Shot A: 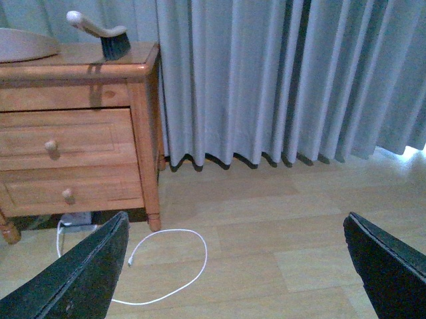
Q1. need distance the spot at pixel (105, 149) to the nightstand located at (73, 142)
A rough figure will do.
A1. Somewhere around 7 centimetres.

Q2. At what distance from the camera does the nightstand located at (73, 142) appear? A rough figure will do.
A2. About 63 centimetres from the camera.

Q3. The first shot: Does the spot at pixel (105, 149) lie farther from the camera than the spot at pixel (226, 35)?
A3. no

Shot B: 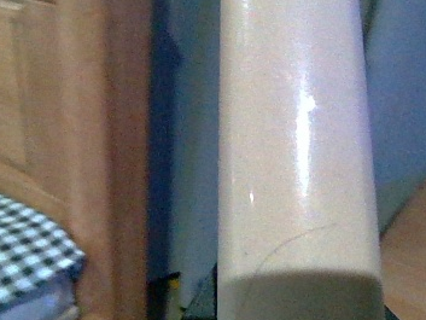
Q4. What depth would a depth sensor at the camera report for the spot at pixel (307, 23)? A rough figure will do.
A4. The depth is 8 centimetres.

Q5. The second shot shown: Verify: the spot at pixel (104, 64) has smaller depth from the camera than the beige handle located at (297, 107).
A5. no

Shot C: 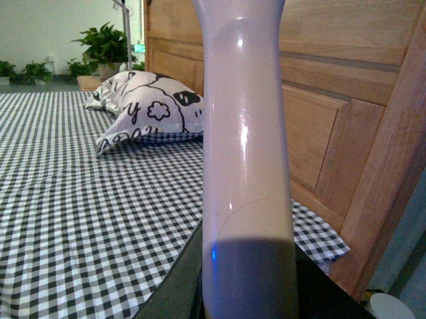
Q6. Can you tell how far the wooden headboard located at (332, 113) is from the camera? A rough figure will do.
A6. About 54 centimetres from the camera.

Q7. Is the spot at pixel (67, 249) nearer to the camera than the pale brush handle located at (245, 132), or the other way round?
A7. The pale brush handle located at (245, 132), by the look of it.

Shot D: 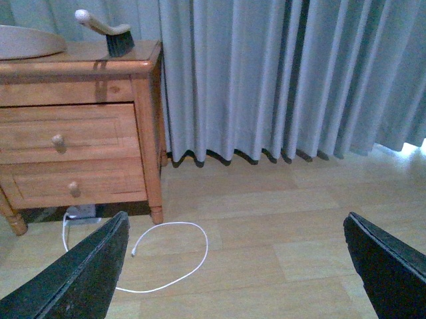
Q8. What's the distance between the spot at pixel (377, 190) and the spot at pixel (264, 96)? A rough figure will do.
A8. Estimated: 59 centimetres.

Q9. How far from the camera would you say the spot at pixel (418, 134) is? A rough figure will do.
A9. Its depth is about 116 centimetres.

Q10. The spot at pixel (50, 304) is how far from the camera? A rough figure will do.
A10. That's 6 centimetres.

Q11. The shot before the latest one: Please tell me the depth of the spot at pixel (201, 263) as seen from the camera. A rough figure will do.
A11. It's roughly 7 centimetres from the lens.

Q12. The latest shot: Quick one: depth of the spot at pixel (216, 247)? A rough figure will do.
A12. Close to 81 centimetres.

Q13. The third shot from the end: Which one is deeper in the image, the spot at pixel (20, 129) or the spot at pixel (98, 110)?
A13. The spot at pixel (20, 129) is the more distant one.

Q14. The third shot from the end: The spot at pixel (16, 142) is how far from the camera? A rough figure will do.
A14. 55 centimetres, roughly.

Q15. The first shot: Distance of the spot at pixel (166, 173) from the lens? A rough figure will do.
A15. I'd estimate 117 centimetres.

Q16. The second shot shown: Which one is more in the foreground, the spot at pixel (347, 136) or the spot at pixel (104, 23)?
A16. The spot at pixel (347, 136) is closer to the camera.

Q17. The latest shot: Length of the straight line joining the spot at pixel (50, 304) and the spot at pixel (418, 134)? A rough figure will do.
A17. ~147 centimetres

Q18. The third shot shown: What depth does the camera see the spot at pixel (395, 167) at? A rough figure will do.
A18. Maybe 44 centimetres.

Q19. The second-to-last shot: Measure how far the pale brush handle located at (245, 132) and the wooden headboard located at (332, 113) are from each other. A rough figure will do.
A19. 53 centimetres or so.

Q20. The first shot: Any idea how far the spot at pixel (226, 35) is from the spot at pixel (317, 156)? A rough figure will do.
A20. About 61 centimetres, straight-line.

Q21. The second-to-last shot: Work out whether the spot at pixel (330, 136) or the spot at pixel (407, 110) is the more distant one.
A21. It's the spot at pixel (330, 136).

